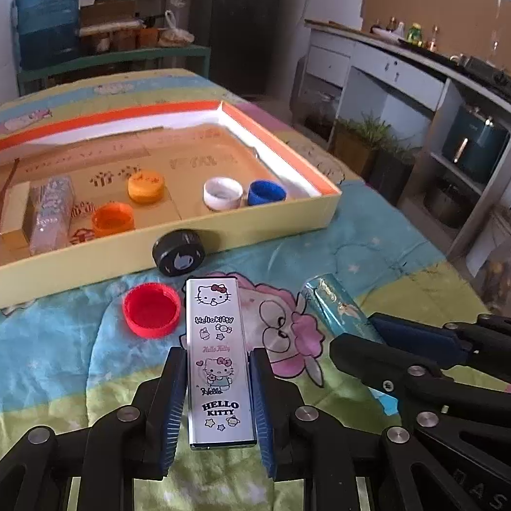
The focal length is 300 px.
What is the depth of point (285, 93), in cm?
208.2
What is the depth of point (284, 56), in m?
1.90
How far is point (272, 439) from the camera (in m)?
0.07
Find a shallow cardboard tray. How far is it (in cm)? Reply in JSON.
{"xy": [148, 247], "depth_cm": 16.8}
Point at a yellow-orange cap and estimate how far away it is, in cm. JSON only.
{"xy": [146, 187], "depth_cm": 21.8}
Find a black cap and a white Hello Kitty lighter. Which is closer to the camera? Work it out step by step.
Black cap: pixel (178, 252), depth: about 16.6 cm
White Hello Kitty lighter: pixel (220, 364), depth: about 11.7 cm
Compare the depths: 11.7 < 16.6
Closer to the camera: white Hello Kitty lighter
